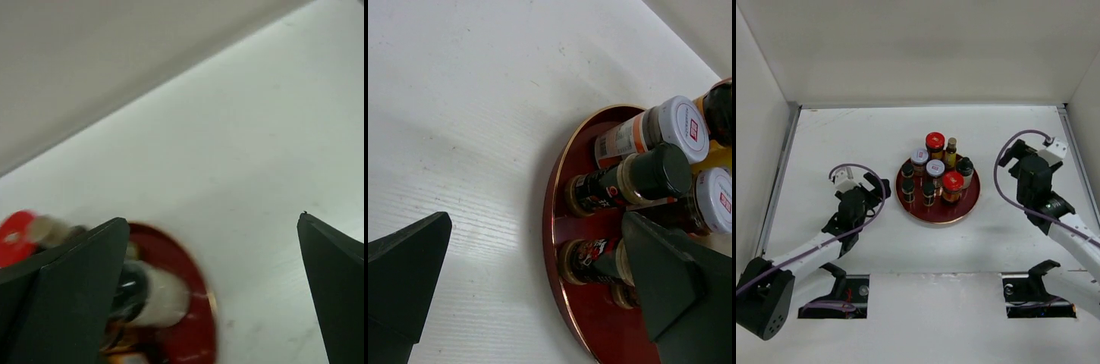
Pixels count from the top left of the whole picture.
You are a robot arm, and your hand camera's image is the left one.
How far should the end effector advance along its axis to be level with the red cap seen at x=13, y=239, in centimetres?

About 7.8 centimetres

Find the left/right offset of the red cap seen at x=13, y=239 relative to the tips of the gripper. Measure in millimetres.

Left: 216 millimetres

